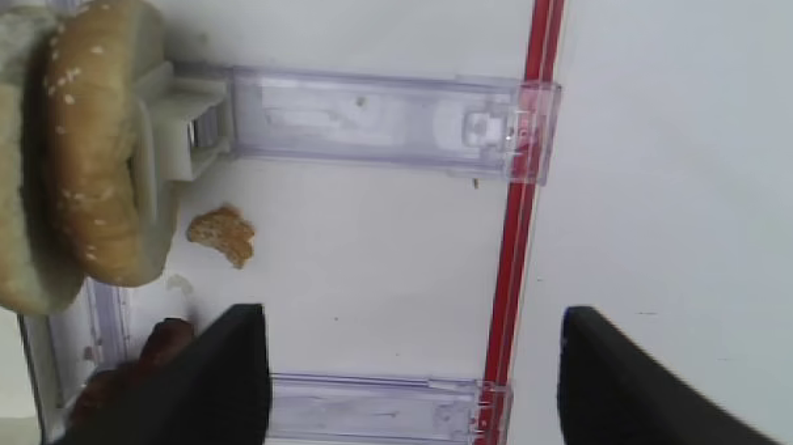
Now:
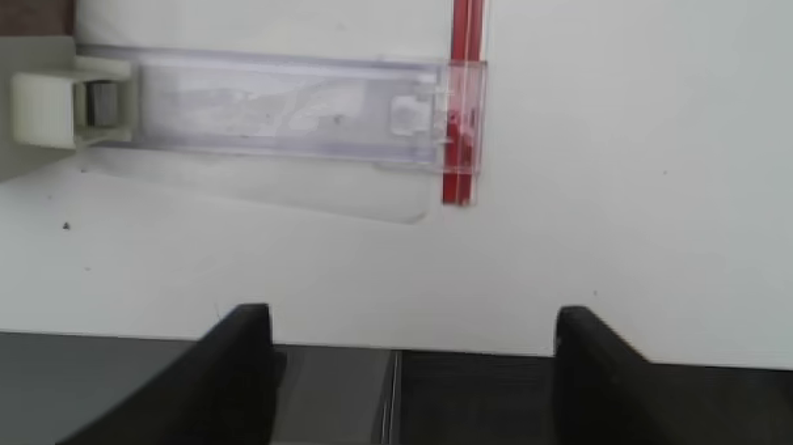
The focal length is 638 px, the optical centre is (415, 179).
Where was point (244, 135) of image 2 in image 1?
[323, 424]
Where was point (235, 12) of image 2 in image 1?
[318, 349]
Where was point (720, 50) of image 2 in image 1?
[698, 377]
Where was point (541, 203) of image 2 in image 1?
out of view
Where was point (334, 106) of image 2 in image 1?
[393, 407]
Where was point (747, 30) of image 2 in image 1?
[721, 365]
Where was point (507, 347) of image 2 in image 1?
out of view
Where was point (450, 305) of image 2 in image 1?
out of view
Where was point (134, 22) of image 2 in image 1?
hidden
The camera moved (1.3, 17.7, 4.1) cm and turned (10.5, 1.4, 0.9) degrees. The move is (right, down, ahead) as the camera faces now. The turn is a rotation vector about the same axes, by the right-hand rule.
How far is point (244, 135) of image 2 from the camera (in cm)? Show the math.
Match in image 1: (323, 424)
Lens distortion: small
Corrected for the turn = (323, 424) rotated by (-10.5, -1.4, -0.9) degrees = (303, 573)
Shift in y = 573 − 135 = 438 px
Pixels from centre = 573 − 179 = 394 px
Depth = (focal length × move down − pixels from centre × move ahead) ÷ shift = (638 × 17.7 − 394 × 4.1) ÷ 438 = (11292.6 − 1615.4) ÷ 438 = 9677.2 ÷ 438 = 22.1 cm
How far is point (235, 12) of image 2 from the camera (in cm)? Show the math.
Match in image 1: (318, 349)
Lens distortion: small
Corrected for the turn = (318, 349) rotated by (-10.5, -1.4, -0.9) degrees = (298, 485)
Shift in y = 485 − 12 = 473 px
Pixels from centre = 485 − 179 = 306 px
Depth = (focal length × move down − pixels from centre × move ahead) ÷ shift = (638 × 17.7 − 306 × 4.1) ÷ 473 = (11292.6 − 1254.6) ÷ 473 = 10038 ÷ 473 = 21.2 cm
